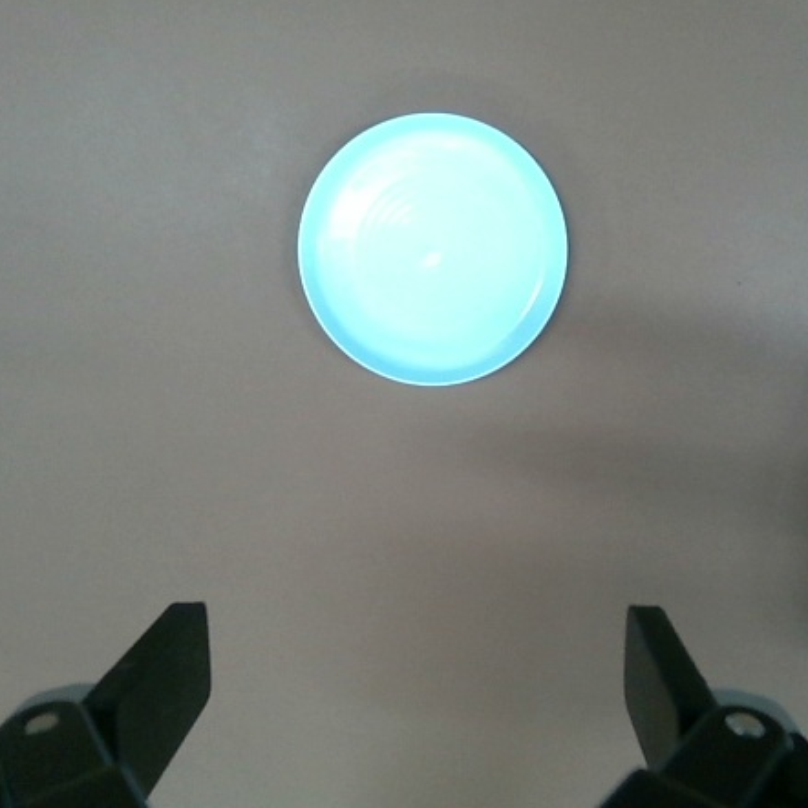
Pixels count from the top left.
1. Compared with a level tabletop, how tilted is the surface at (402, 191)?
1 deg
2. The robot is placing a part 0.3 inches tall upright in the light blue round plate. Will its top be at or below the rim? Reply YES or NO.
YES
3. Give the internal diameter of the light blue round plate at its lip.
6.8 inches
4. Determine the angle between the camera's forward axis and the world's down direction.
13 deg
